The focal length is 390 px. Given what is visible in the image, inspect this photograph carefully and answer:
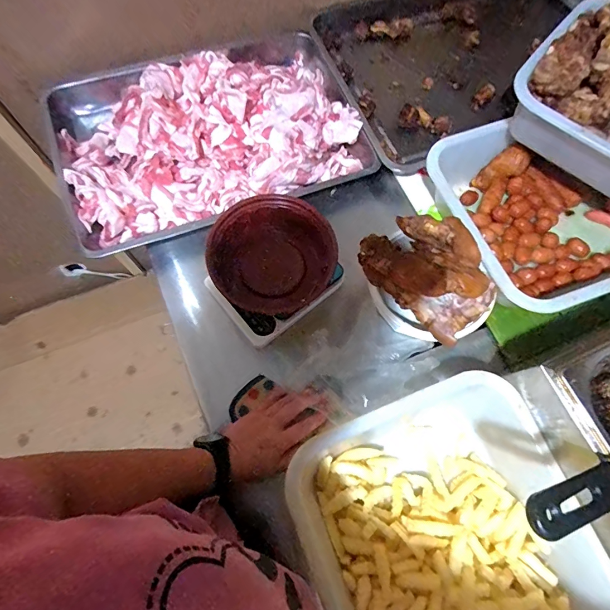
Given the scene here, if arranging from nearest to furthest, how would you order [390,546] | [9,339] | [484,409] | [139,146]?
[390,546]
[484,409]
[139,146]
[9,339]

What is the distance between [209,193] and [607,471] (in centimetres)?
59.6

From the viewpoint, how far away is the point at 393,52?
75.8 cm

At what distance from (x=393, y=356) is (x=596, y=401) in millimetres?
243

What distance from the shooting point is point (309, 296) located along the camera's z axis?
1.815ft

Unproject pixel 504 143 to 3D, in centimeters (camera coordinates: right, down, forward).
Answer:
(32.7, -26.5, 63.1)

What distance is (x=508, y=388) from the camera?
0.468 m

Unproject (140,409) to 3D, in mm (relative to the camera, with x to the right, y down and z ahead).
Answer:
(-544, 345, 1273)

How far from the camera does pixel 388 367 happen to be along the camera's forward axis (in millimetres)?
530

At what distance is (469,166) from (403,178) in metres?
0.105

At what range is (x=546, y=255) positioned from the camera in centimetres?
60.3

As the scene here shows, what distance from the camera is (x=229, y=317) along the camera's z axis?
0.573 metres

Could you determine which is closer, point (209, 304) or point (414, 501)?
point (414, 501)

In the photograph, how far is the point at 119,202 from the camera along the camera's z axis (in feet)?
1.924

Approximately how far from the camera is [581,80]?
495mm

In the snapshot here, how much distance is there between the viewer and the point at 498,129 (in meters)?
0.601

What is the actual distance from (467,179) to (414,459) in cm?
45.9

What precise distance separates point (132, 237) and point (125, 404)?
87.2 centimetres

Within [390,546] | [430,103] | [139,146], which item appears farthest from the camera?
[430,103]

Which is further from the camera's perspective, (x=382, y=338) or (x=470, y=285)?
(x=382, y=338)

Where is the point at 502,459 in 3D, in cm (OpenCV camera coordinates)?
(26.3, 20.5, 51.2)

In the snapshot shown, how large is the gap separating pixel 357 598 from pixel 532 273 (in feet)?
1.647

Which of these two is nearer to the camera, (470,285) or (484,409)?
(470,285)
